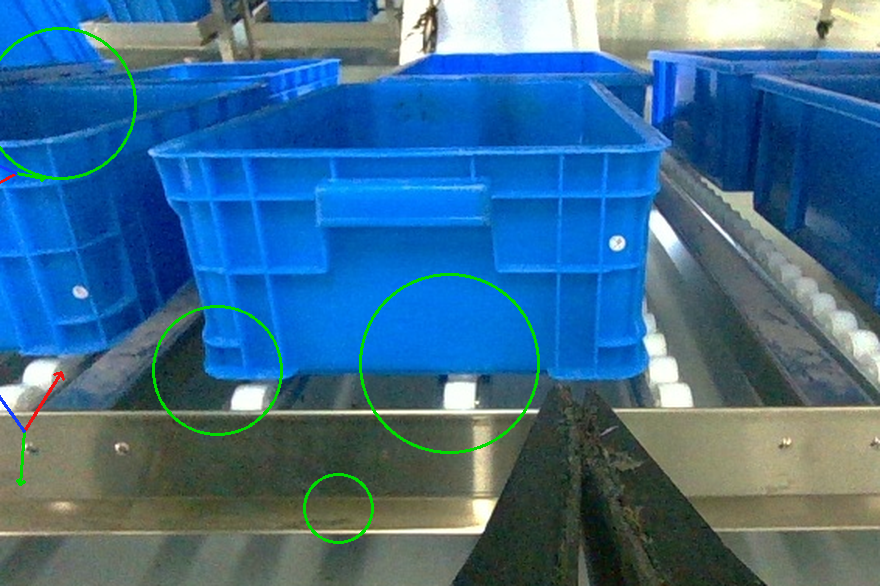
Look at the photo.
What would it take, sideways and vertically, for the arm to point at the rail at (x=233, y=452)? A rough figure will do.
18 cm left and 21 cm down, roughly.

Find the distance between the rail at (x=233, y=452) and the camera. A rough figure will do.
Around 38 cm.

